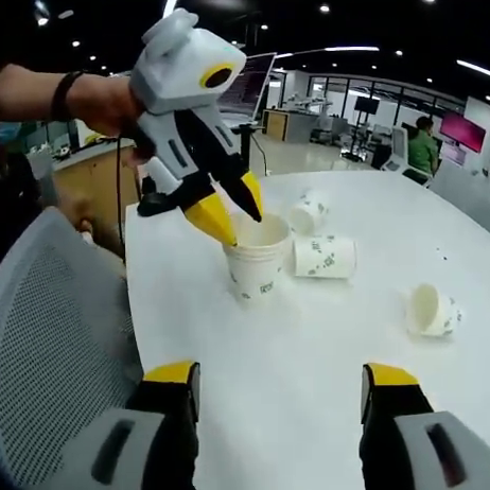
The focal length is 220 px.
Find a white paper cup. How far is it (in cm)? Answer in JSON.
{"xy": [321, 256], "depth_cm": 29.2}
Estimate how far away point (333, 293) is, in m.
0.311
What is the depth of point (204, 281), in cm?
30.0
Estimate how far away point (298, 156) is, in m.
3.574
